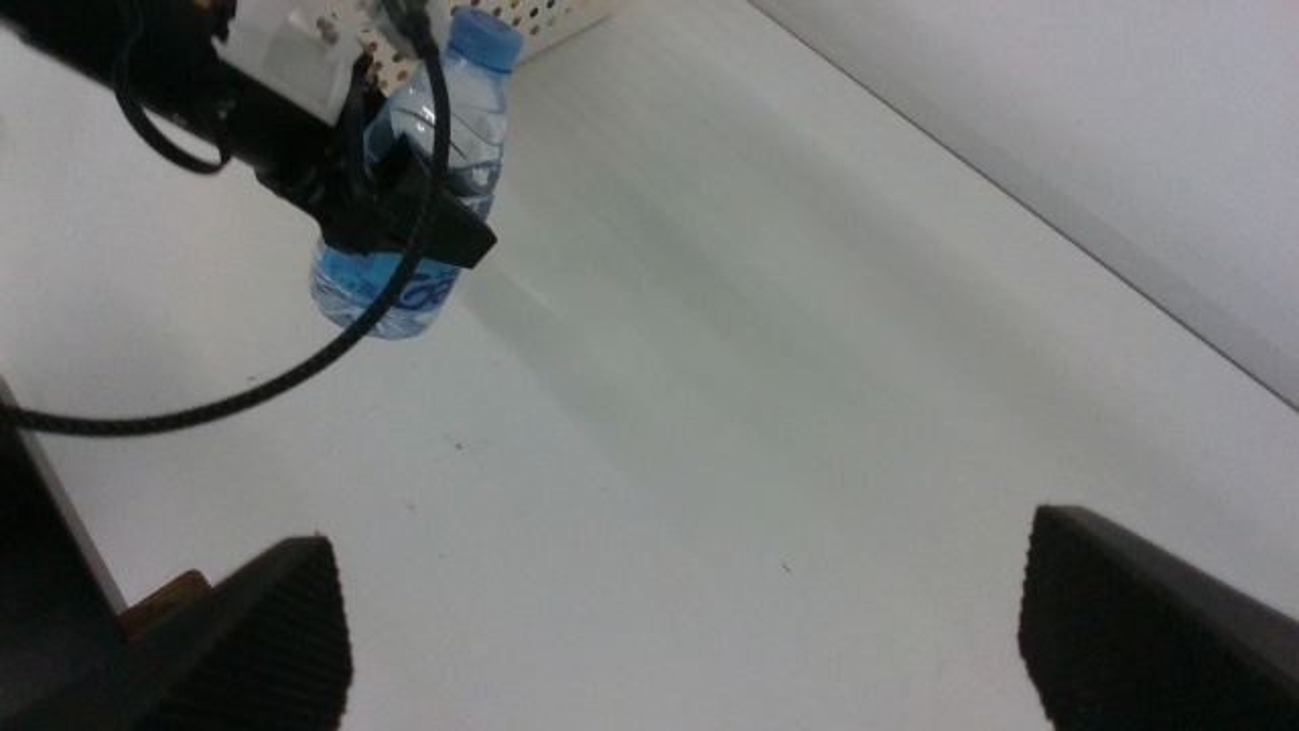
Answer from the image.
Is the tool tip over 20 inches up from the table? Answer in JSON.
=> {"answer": false}
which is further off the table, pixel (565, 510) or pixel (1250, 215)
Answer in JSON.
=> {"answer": "pixel (1250, 215)"}
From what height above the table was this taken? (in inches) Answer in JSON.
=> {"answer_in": 18.4}
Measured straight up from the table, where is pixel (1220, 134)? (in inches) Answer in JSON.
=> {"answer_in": 3.4}
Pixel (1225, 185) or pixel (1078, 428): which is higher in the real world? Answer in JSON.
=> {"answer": "pixel (1225, 185)"}
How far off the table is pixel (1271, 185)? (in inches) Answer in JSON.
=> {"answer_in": 3.0}
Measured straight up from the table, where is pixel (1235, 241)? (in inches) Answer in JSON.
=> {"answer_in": 1.2}
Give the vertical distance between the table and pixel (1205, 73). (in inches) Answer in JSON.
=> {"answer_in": 4.5}
